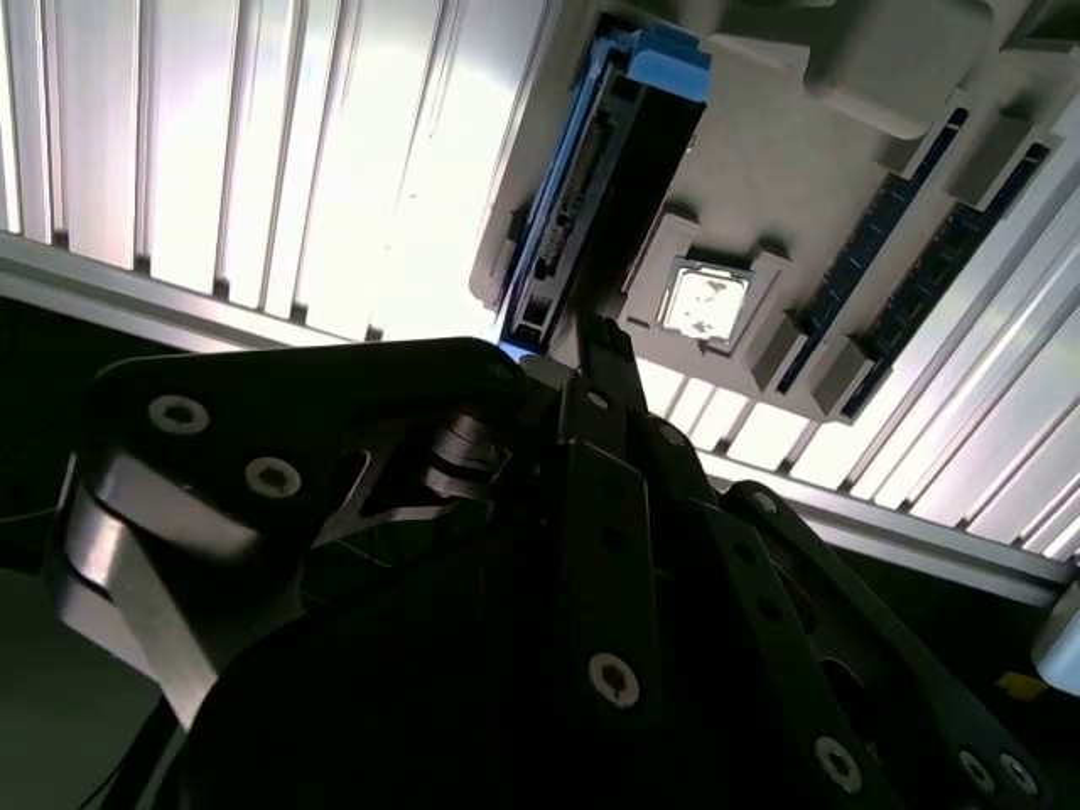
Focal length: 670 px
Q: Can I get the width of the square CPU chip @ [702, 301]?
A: 35 millimeters
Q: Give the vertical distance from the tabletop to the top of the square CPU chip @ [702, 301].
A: 21 millimeters
